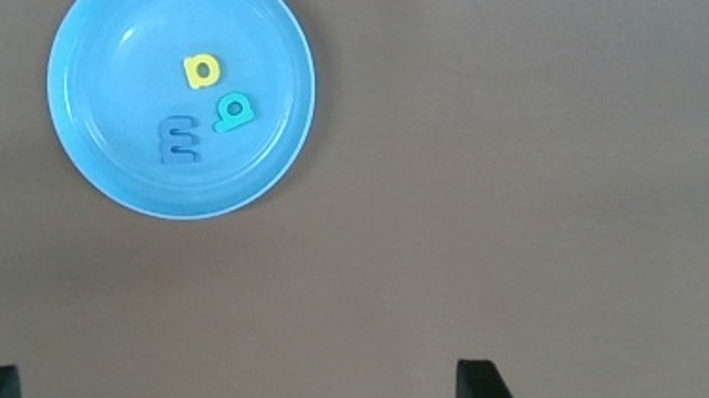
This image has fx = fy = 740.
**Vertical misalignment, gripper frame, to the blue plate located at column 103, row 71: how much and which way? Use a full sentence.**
Seen from the wrist camera, the blue plate located at column 103, row 71 sits off the gripper axis vertically, at 49 mm up.

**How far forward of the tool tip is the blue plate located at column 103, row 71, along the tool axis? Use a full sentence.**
Along where the gripper points, the separation between its tips and the blue plate located at column 103, row 71 is 399 mm.

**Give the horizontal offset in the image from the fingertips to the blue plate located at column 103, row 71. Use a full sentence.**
The left/right displacement of the blue plate located at column 103, row 71 relative to the tool tip is 131 mm left.

